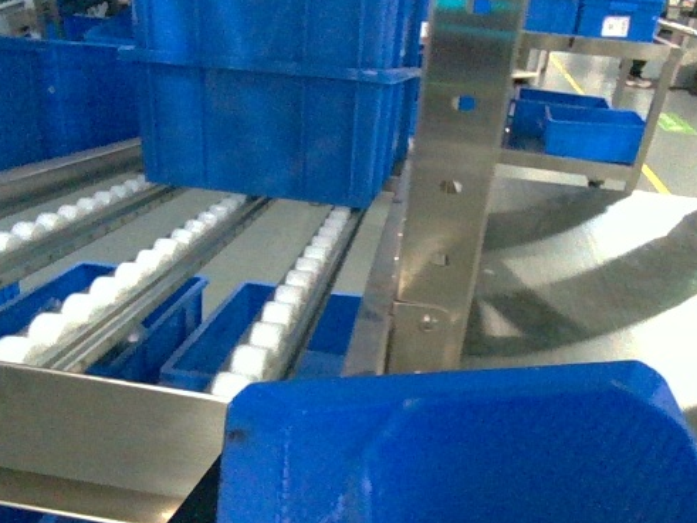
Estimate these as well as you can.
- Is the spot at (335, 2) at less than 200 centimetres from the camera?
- yep
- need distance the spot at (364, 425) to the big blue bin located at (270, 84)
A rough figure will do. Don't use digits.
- sixty-eight centimetres
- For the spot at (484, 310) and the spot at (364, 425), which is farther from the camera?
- the spot at (484, 310)
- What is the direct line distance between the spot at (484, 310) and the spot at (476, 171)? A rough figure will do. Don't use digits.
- thirty-one centimetres
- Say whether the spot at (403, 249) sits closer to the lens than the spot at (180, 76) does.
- yep
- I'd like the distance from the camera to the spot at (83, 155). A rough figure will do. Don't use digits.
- eighty centimetres
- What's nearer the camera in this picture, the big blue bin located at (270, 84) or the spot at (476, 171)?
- the spot at (476, 171)
